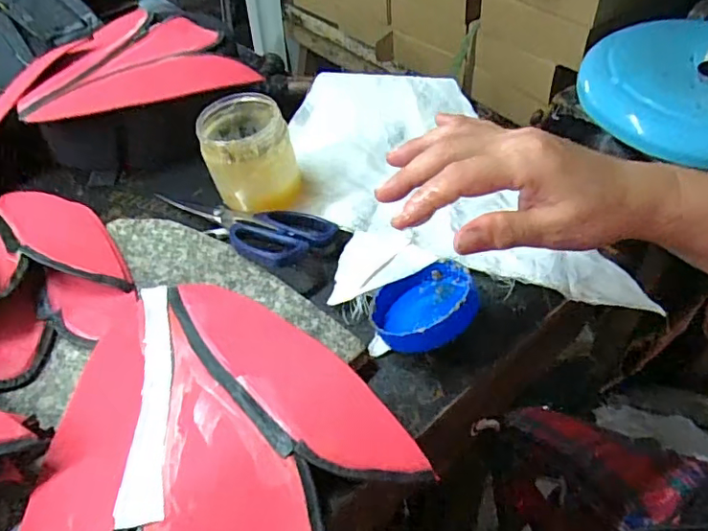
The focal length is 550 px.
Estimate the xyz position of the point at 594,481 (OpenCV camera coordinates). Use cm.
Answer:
(21.7, 19.5, 49.3)

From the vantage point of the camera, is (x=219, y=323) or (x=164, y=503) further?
(x=219, y=323)

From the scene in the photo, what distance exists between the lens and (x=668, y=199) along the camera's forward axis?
28.6 cm

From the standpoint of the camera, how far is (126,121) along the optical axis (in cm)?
53.2

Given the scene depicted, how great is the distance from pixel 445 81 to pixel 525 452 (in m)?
0.392

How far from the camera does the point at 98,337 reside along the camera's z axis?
392 millimetres

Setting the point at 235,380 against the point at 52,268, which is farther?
the point at 52,268

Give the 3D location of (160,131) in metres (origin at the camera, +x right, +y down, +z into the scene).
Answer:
(-0.190, -0.131, 0.544)

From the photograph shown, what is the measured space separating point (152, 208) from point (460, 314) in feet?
1.060

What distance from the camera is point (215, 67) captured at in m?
0.548

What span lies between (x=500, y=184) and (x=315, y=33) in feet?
4.311

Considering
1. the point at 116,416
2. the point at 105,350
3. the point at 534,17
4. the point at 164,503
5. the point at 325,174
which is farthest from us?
the point at 534,17

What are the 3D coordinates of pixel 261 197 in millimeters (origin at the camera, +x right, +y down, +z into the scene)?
(-81, -59, 479)

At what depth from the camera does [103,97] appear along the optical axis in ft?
1.752

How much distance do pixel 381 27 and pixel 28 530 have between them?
1.120 meters

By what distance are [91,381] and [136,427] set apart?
56 mm

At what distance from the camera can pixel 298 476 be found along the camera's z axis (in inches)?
12.38

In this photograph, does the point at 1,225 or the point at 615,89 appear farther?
the point at 615,89

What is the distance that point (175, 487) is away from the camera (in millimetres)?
313

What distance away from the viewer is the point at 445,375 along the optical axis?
372 millimetres

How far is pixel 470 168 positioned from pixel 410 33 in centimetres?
91.3

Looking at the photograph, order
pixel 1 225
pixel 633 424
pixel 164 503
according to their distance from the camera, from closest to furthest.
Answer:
pixel 164 503 → pixel 1 225 → pixel 633 424

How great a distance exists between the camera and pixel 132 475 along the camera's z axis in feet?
1.033
